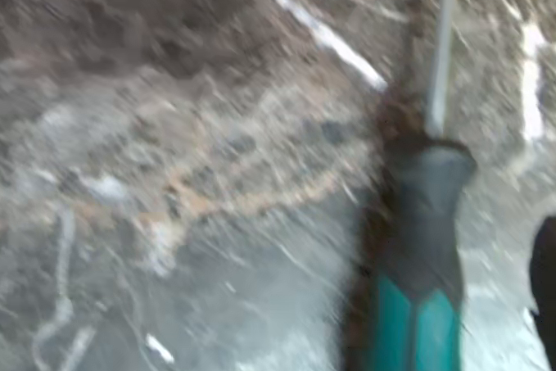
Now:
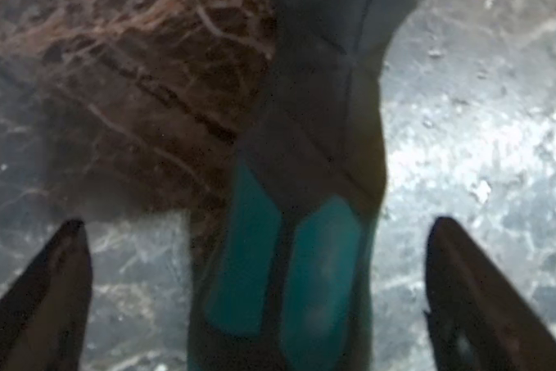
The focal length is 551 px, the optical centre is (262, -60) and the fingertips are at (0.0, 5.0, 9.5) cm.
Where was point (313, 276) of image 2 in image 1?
[431, 341]
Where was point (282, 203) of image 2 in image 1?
[410, 297]
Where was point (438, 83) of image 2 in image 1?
[490, 238]
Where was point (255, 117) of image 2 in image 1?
[383, 253]
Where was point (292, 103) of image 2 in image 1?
[408, 239]
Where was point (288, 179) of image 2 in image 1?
[412, 283]
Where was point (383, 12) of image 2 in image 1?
[456, 186]
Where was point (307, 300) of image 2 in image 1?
[429, 356]
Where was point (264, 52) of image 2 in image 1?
[383, 214]
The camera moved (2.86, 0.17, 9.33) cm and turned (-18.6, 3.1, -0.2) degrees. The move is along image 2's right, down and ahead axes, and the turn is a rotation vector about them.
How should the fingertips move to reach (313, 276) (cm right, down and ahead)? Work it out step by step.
Match in image 1: (431, 341)
Lens distortion: small, but non-square pixels can throw off triangulation
Depth by eye ≈ 8.2 cm
Right of the camera ≈ 0.8 cm
Down from the camera ≈ 4.7 cm
Offset = (right, down, depth) - fingertips = (0.8, 4.7, 8.2) - (0.0, 5.0, 9.5) = (0.8, -0.3, -1.3) cm
Between the fingers? yes
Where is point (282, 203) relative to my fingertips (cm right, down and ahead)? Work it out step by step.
Match in image 1: (410, 297)
Lens distortion: small, but non-square pixels can throw off triangulation
Depth by eye ≈ 8.4 cm
Right of the camera ≈ 0.3 cm
Down from the camera ≈ 3.8 cm
Offset = (right, down, depth) - fingertips = (0.3, 3.8, 8.4) - (0.0, 5.0, 9.5) = (0.3, -1.2, -1.1) cm
Between the fingers? maybe
